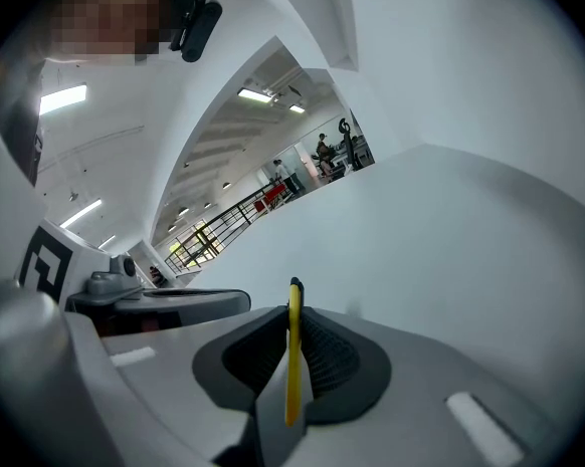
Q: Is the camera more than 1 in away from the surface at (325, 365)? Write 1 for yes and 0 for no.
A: 1
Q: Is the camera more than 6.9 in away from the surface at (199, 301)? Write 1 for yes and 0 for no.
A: 0
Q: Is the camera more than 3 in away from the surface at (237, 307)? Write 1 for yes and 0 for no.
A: 1
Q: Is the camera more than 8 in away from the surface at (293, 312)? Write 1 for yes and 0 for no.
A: 0
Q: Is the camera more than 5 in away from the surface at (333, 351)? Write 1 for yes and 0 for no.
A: 0
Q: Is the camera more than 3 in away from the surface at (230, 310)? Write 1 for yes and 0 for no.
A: 1
